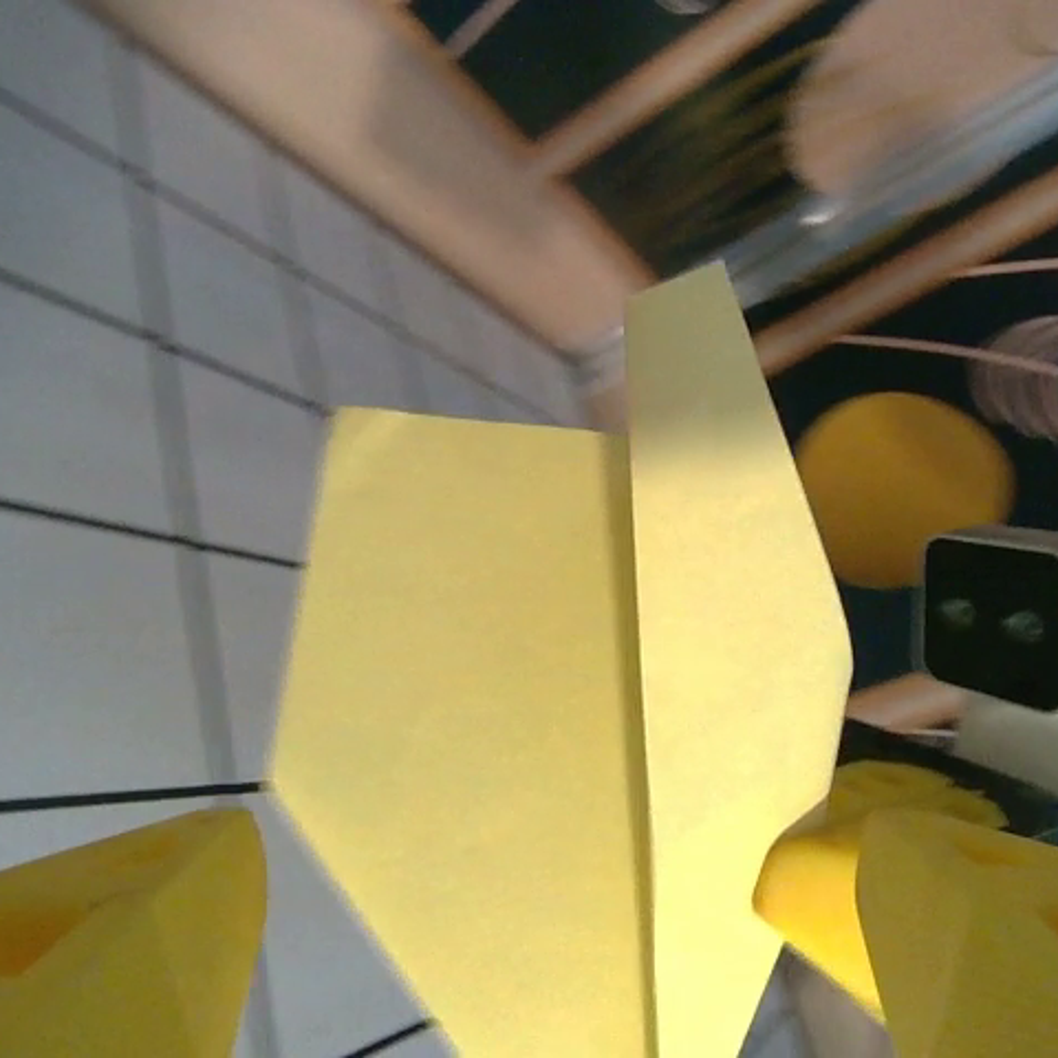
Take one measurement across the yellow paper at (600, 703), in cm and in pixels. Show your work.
Real span ≈ 12.9 cm
Opposite edges: (290, 811), (840, 620)
Span in pixels = sqrt((840 - 290)^2 + (811 - 620)^2) = 582 px
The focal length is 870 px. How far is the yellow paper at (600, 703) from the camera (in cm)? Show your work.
Distance from the camera = focal length * real span / span in pixels = 870 * 12.9 / 582 = 19.3 cm
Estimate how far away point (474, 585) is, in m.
0.189
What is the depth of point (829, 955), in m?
0.168
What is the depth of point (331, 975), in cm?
32.1
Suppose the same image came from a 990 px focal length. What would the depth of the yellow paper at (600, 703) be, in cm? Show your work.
Distance from the camera = focal length * real span / span in pixels = 990 * 12.9 / 582 = 21.9 cm
